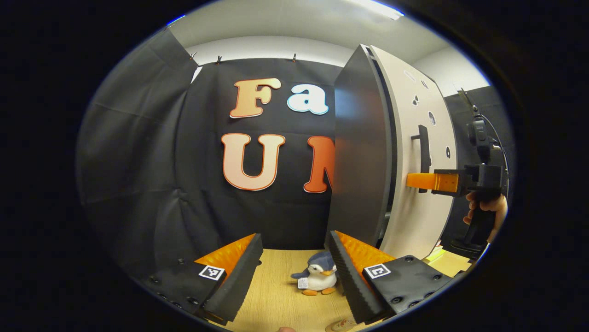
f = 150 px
Next: the spot at (366, 259) or the spot at (251, 156), which is closer to the camera?
The spot at (366, 259)

depth from camera for the spot at (266, 219)
About 30.1 in

Depth to the spot at (221, 83), please.
About 28.3 in

What's the z-distance of the spot at (308, 168) from the camera?
About 31.1 in

Range to the spot at (310, 189)?
About 31.0 in

What's the depth of the spot at (276, 152) in this frame?
About 30.5 in

